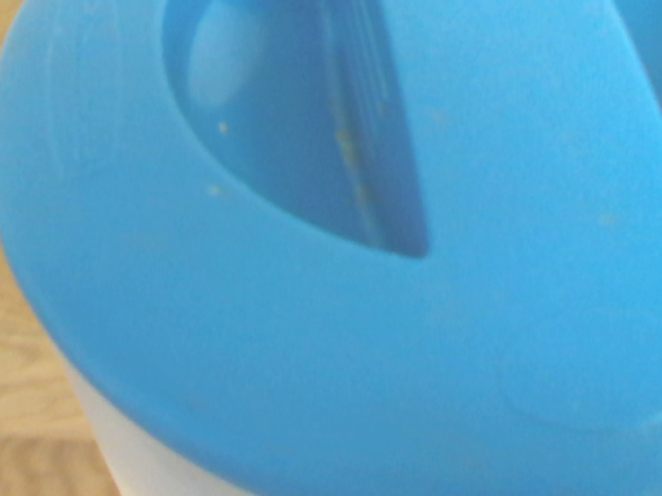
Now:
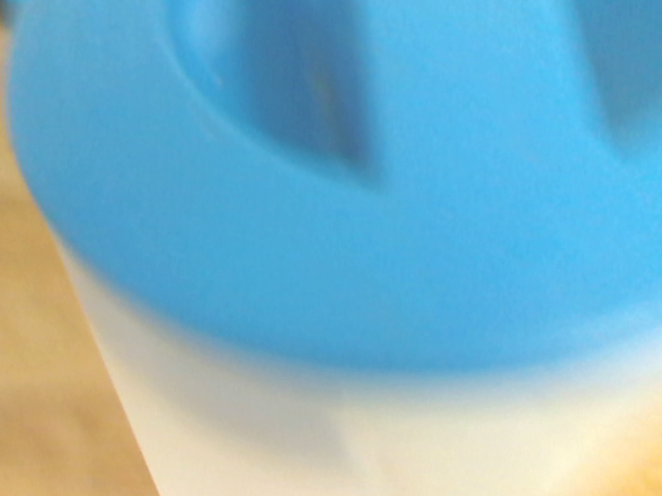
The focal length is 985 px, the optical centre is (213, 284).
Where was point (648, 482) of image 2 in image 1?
out of view
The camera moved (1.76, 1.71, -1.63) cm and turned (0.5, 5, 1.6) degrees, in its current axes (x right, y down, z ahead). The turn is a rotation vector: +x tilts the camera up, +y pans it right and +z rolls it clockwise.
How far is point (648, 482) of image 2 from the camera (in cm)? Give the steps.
In image 1: out of view, so can't triangulate
Depth by eye ~ 36.1 cm
